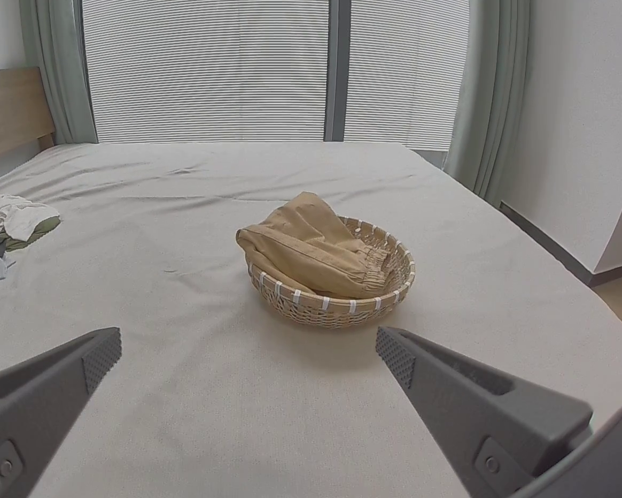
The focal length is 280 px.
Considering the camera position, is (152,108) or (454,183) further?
(152,108)

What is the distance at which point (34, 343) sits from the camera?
11.68 inches

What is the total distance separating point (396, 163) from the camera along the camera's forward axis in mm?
1129

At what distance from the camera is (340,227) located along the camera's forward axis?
1.811ft

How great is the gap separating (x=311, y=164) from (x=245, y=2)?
92.3cm

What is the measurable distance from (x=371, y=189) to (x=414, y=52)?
921 mm

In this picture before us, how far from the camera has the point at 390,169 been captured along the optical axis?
1.052 meters

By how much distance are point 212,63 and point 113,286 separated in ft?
4.087

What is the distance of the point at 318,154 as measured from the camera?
1.148 meters

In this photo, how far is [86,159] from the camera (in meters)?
0.920

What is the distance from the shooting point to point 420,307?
0.474m

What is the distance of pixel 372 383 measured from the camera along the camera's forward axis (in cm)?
35.7

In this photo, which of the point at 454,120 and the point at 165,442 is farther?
the point at 454,120

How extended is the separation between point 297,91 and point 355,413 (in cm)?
142.2

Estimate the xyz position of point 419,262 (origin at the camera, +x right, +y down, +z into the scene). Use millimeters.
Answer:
(224, 32, 578)

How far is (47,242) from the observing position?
0.477 metres

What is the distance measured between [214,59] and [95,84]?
28.12 inches

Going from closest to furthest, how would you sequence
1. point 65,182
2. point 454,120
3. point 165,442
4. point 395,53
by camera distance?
point 165,442 < point 65,182 < point 395,53 < point 454,120

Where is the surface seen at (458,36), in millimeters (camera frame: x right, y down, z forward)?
(859, -1054, 1162)

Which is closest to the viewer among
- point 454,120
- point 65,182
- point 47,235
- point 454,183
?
point 47,235

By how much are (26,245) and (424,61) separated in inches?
70.49

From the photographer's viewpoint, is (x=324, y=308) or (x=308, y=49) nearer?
(x=324, y=308)

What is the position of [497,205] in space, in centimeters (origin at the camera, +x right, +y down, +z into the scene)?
(115.4, -21.3, 158.2)
